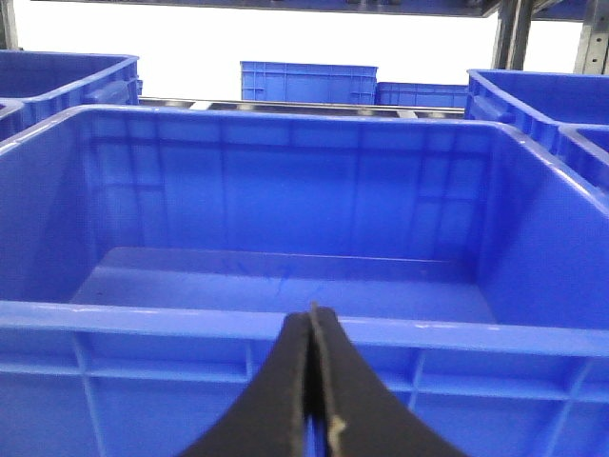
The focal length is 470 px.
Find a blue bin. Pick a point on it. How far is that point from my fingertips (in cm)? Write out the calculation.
Where the fingertips would meet: pixel (313, 346), depth ≈ 11.7 cm
Blue bin: pixel (269, 81), depth ≈ 149.5 cm
Ahead = object depth − fingertip depth = 149.5 − 11.7 = 137.8 cm
Right of the fingertips ≈ -10.5 cm
Down from the fingertips ≈ -46.5 cm
Straight-line distance = √(ahead² + right² + down²) = √(137.8² + (-10.5)² + (-46.5)²) = 145.8 cm
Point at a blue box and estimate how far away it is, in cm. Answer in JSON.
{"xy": [402, 94], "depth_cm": 180.2}
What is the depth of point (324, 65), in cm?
147.3
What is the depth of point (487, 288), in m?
0.463
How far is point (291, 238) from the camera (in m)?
0.518
